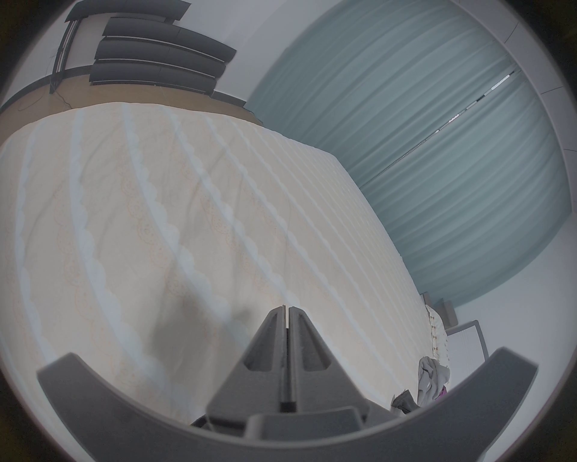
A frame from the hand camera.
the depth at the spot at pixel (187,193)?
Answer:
I'd say 6.5 inches.
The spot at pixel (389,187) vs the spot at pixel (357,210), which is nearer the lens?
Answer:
The spot at pixel (357,210) is in front.
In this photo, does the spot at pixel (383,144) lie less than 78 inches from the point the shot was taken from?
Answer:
Yes
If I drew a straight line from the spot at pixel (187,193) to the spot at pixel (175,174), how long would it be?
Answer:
Estimated: 1.3 inches.
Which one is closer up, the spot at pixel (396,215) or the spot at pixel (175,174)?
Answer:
The spot at pixel (175,174) is nearer the lens.
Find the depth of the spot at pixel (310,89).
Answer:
The camera is 48.8 inches from the spot at pixel (310,89).
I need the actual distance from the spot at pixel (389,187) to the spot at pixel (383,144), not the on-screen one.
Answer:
The distance is about 14.8 inches.
